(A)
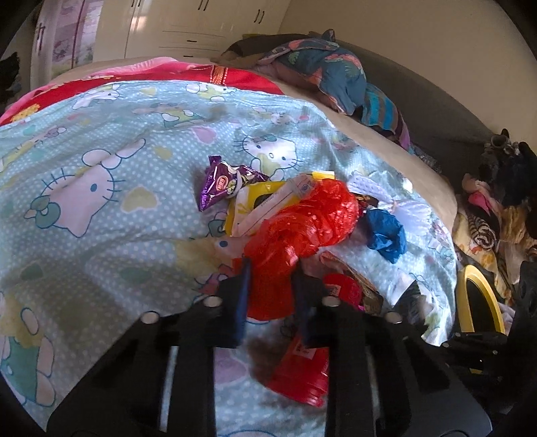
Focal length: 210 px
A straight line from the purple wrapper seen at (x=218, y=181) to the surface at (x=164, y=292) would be 10.5 cm long.
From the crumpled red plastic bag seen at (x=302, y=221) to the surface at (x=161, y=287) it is 9.7 cm.
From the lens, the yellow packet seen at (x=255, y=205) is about 17.6 cm away.
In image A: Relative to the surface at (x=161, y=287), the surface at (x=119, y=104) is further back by 13.3 cm.
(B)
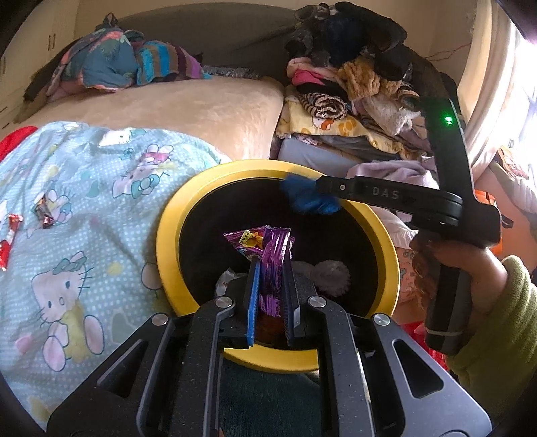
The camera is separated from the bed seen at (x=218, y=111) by 51.6 cm.
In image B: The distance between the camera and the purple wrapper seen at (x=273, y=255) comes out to 11.0 cm.
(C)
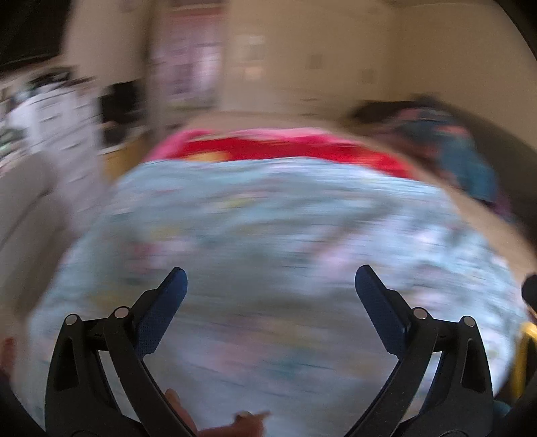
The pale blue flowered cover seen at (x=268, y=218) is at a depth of 32.5 cm.
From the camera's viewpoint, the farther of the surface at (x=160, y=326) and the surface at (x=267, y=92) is the surface at (x=267, y=92).
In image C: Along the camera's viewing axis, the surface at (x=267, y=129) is 81.1 cm out.
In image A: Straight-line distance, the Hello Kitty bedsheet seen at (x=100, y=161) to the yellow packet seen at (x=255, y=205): 15.5 cm.
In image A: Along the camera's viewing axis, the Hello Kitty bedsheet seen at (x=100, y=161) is 14.1 cm out.
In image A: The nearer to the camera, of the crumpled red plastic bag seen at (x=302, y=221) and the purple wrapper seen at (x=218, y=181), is the crumpled red plastic bag.
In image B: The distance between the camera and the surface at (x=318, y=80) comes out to 78.2 cm.
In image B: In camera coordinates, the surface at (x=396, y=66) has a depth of 54.1 cm.
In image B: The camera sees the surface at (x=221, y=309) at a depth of 7.1 cm.
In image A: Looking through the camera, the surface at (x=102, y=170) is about 13.8 cm away.
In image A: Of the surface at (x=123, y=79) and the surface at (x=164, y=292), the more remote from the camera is the surface at (x=123, y=79).
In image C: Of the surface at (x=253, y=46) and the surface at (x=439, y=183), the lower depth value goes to the surface at (x=439, y=183).
